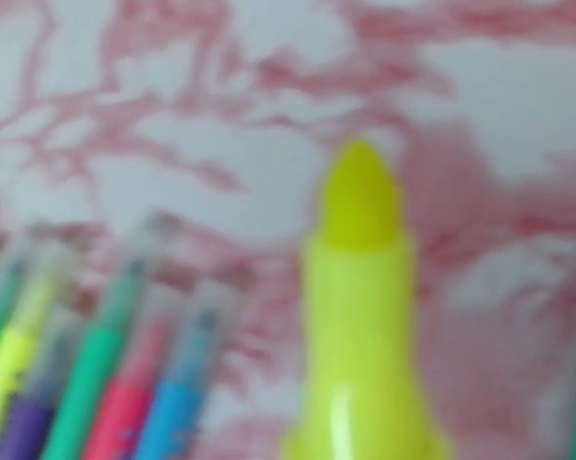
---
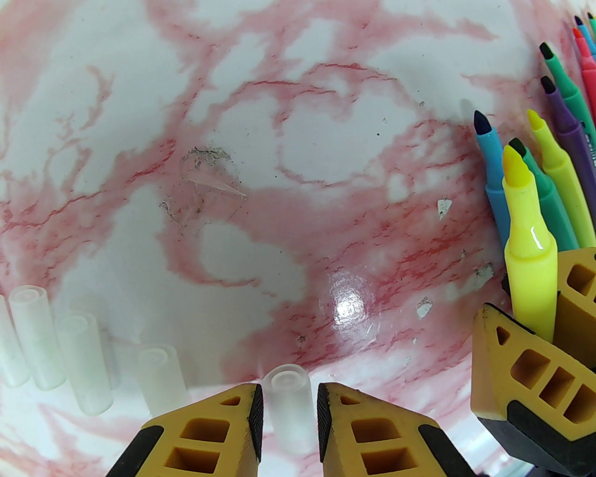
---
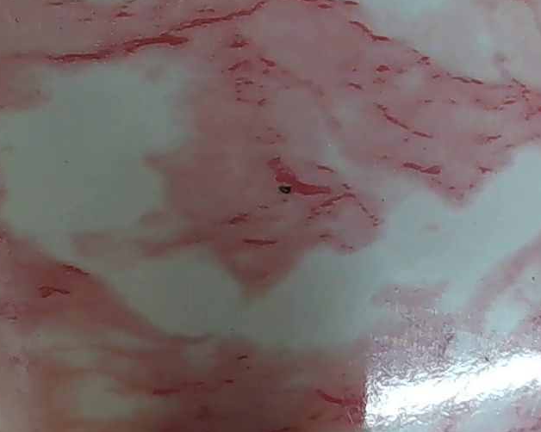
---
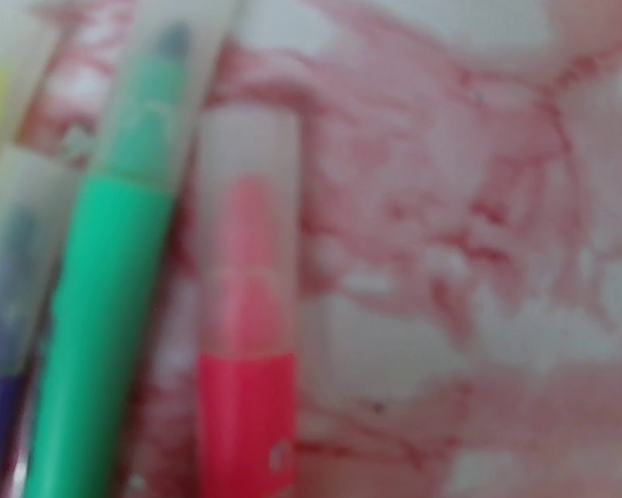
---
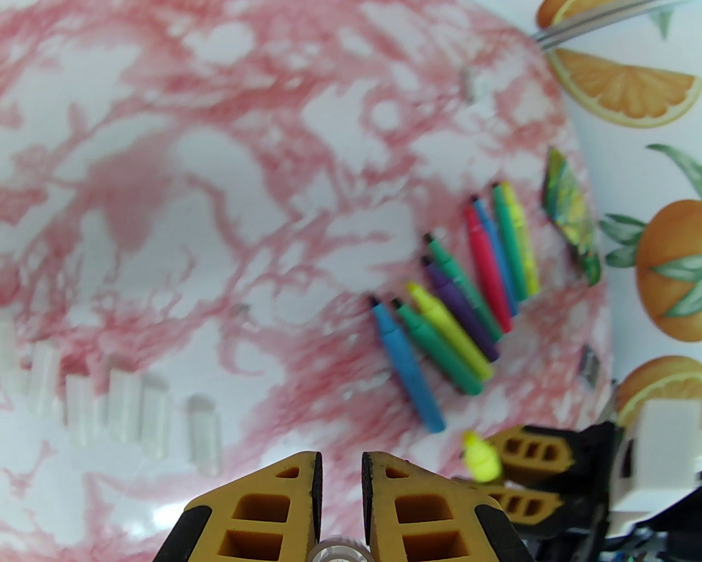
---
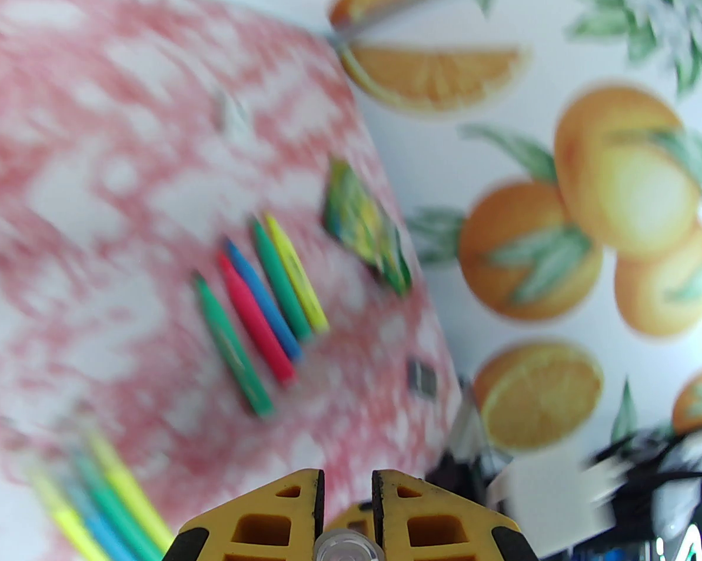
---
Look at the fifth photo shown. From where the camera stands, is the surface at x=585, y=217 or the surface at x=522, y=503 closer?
the surface at x=522, y=503
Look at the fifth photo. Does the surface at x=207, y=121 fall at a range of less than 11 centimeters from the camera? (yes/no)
no
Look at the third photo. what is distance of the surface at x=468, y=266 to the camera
9.0 centimeters
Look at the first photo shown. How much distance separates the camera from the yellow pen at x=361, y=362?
5.3 centimeters
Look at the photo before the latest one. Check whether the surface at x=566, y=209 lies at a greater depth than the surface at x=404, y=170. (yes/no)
yes
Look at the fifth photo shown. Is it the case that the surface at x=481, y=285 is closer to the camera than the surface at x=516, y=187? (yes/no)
yes
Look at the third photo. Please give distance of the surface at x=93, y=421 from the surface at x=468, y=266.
6.6 centimeters
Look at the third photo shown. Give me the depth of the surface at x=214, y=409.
9.2 centimeters
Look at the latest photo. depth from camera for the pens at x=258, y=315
30.8 centimeters
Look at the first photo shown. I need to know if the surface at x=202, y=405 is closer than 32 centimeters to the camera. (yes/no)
yes
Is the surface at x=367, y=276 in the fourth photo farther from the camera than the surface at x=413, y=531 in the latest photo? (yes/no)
yes
